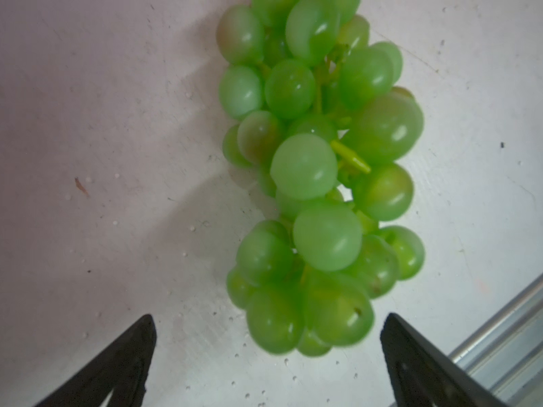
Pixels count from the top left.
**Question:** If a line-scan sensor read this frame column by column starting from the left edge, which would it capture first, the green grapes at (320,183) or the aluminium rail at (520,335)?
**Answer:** the green grapes

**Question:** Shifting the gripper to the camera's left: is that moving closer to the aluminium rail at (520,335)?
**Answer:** no

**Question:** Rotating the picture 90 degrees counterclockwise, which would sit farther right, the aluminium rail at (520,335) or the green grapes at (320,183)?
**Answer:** the aluminium rail

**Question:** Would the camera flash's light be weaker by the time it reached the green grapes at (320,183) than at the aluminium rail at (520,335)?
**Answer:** no

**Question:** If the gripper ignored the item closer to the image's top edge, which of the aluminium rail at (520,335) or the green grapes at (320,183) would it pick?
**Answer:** the aluminium rail

